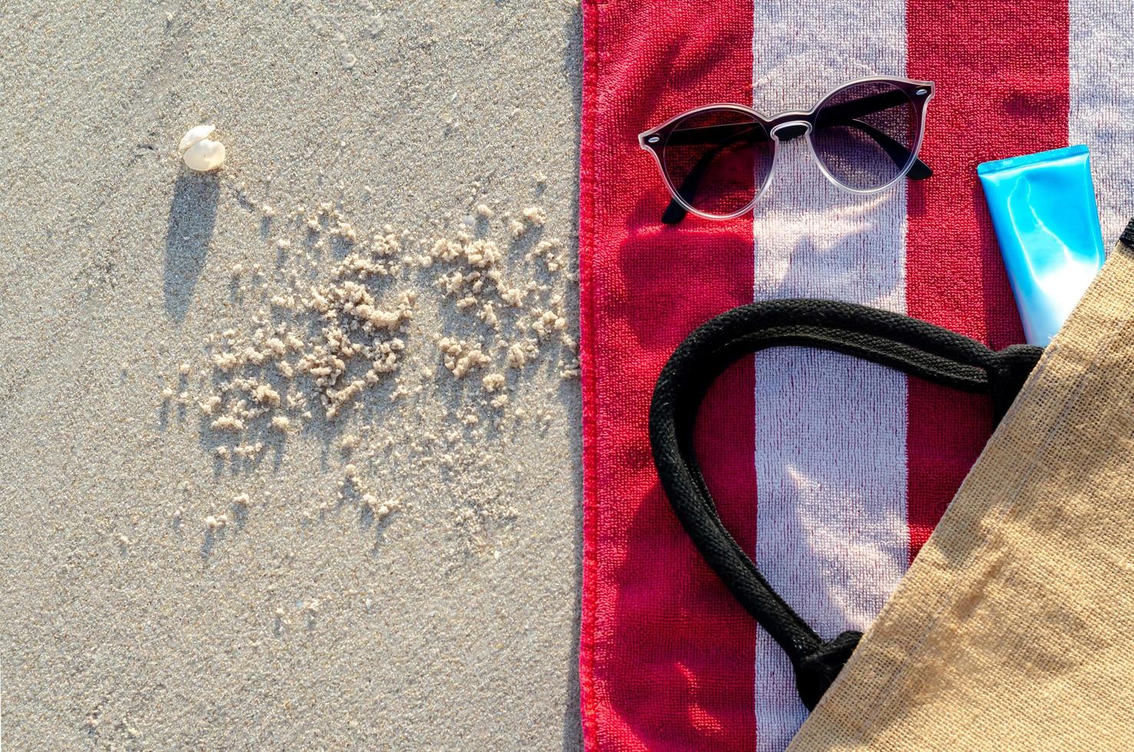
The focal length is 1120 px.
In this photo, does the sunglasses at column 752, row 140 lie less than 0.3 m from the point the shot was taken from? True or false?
False.
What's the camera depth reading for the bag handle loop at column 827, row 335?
0.553 m.
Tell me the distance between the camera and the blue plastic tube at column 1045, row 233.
0.561 m.
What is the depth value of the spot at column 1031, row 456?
0.507 m.
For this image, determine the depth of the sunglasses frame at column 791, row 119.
0.564 m.
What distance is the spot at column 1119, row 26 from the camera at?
0.570 m.
